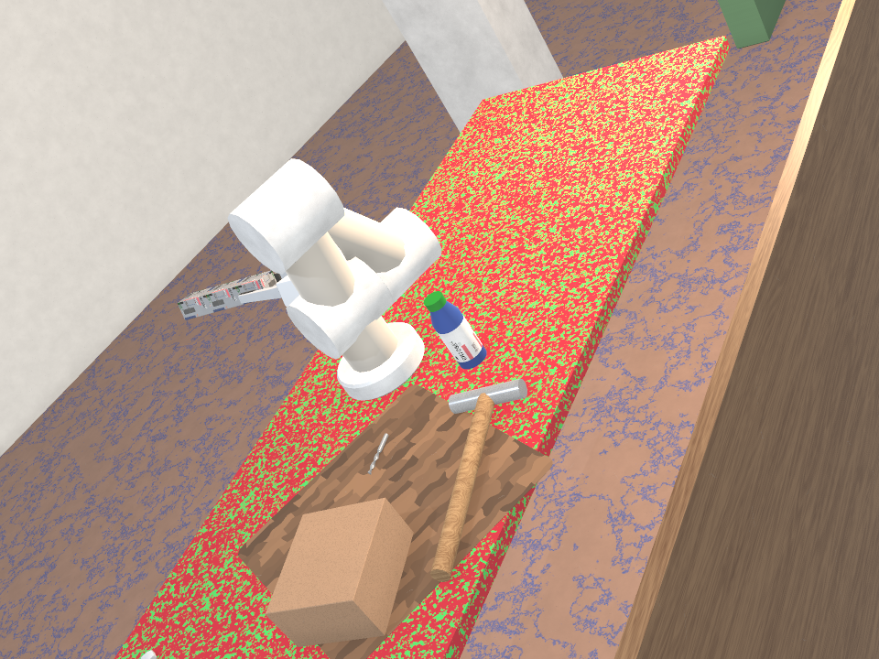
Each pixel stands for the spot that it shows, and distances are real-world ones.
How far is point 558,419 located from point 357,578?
0.348 metres

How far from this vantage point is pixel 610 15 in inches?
173.82

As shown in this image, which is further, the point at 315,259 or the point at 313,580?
the point at 315,259

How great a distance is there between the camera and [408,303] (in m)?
1.794

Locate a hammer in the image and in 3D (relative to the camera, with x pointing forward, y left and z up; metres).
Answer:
(469,465), at (1.364, -0.038, -0.174)

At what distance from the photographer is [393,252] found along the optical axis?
1662 millimetres

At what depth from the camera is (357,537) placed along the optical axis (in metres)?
1.290

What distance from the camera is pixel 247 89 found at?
4.891 meters

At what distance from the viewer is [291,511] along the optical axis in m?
1.525

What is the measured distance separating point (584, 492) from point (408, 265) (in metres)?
0.971

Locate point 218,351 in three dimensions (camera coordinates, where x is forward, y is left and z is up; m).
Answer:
(3.941, 0.817, -0.083)

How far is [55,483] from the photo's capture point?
382.0 cm

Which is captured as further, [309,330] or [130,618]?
[130,618]

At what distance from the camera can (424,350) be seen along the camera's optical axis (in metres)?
1.655

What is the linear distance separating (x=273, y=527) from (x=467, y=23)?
5.336 ft

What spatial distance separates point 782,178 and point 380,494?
2.166ft

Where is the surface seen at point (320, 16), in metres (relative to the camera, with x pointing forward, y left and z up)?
(5.142, 0.572, 1.508)

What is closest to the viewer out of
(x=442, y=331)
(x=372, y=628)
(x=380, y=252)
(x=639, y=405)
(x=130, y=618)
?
(x=372, y=628)
